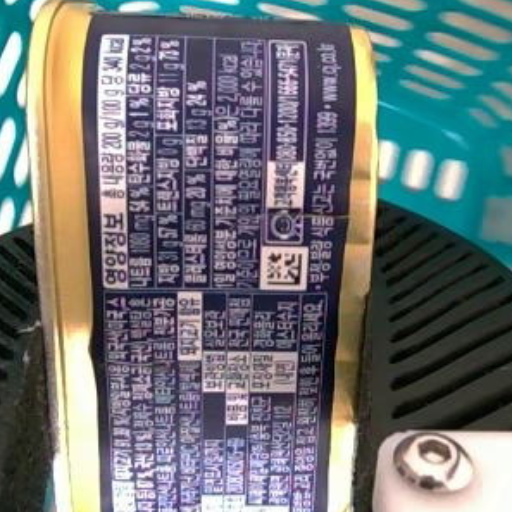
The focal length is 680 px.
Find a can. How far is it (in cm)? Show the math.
Position in the image: (202, 149)
Edge pixels: (39, 275), (369, 262)
Span in the image = √((369 - 39)² + (275 - 262)²) = 330 px
Real span ≈ 4.9 cm
Depth = focal length · real span / span in the image = 680 · 4.9 / 330 = 10.1 cm
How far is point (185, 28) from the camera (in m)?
0.095
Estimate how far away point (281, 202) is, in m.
0.099
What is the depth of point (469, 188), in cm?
34.0
